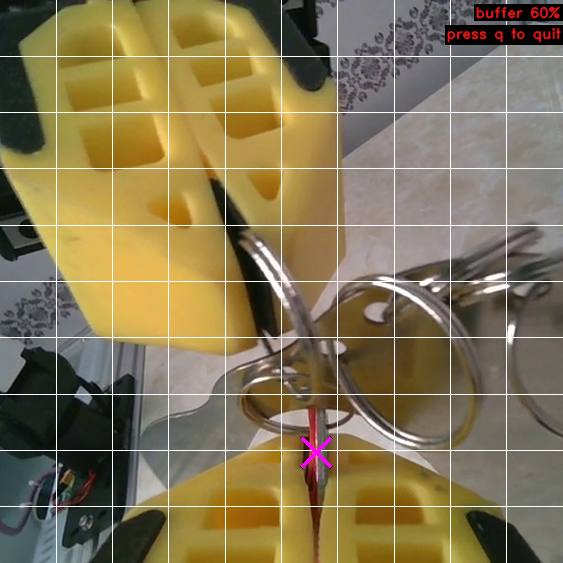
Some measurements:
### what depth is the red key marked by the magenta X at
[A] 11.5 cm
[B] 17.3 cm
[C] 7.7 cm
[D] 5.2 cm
C

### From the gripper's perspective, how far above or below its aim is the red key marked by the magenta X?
up 1.4 cm

